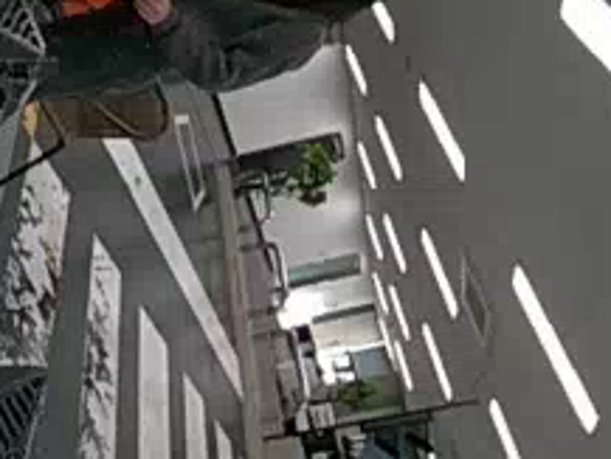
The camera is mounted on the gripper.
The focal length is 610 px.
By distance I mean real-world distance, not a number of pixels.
Between point (260, 435) and point (294, 32), the distance is 5.97m.
Point (572, 249) appears at a camera distance of 3.94m.
The distance between the lens and point (494, 415) is 6.81m.
The camera sees point (260, 435) at a depth of 6.80m.
Point (480, 173) has a depth from the camera of 5.43m.
In this photo, of point (294, 32) and point (206, 235), the one closer to the camera is point (294, 32).
Relative to the camera, point (243, 156) sits at a depth of 10.22m.
